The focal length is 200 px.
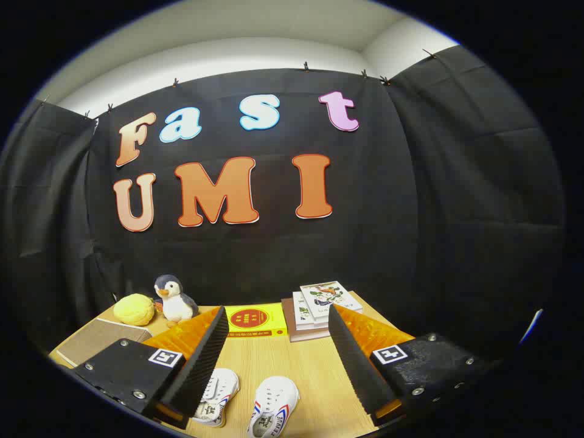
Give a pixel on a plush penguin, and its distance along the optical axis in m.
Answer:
[174, 299], 0.539 m

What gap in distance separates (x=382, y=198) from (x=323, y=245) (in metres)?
0.36

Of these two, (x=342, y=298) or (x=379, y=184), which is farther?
(x=379, y=184)

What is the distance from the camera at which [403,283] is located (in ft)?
2.80

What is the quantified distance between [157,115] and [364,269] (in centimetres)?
143.8

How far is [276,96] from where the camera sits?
2.689ft

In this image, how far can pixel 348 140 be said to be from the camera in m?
0.85

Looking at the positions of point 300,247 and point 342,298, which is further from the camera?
point 300,247

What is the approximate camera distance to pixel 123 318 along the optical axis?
1.365ft

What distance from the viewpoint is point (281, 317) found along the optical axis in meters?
0.57

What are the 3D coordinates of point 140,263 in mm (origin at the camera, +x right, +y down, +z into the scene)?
(-781, 260, 795)

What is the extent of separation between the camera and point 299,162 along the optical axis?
0.83 meters

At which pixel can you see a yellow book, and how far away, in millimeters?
[257, 321], 548 millimeters

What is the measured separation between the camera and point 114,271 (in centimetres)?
77.4

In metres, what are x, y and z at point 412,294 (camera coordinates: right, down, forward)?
(0.655, 0.448, 0.851)

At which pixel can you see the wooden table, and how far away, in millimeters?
[300,365], 370 millimeters

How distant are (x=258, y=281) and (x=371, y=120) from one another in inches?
41.19

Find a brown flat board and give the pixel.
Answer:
[100,340]

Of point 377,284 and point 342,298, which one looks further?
point 377,284

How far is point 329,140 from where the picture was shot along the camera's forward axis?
840 millimetres

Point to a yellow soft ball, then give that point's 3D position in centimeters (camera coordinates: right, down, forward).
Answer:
(134, 309), at (-54.1, 35.7, 46.1)

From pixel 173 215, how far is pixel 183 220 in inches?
2.47
